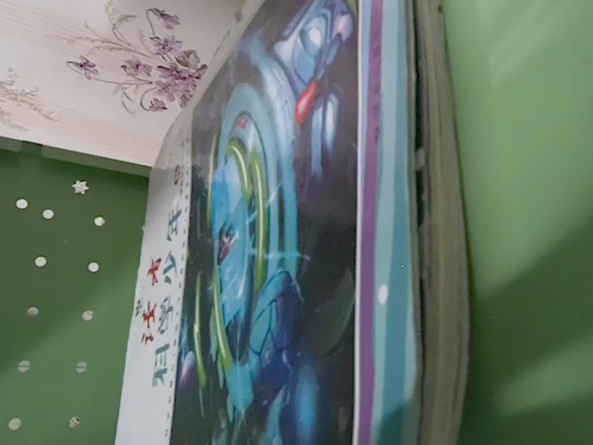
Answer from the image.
From where the picture was taken, the white-and-blue magazine at pixel <282, 254> is about 0.164 m away.
The point at <507, 368> is at a depth of 0.089 m.
The point at <226, 222> is at a depth of 0.220 m.
The distance from the camera to the point at <507, 385> comes out to 0.089 m.
The point at <425, 105> appears at a camera distance of 0.110 m.
The point at <291, 52> appears at a camera distance of 0.182 m.
The distance from the camera to the point at <261, 137> is 0.195 m.
